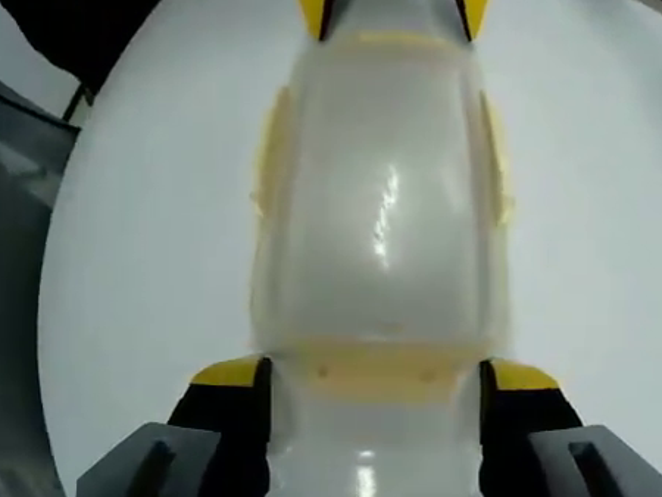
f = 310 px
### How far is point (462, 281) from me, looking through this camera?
12.7 centimeters

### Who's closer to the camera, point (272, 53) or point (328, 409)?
Point (328, 409)

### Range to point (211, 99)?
17.6 centimeters

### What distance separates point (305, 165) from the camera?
15.2 centimeters

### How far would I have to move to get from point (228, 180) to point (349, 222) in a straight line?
7.0 centimeters

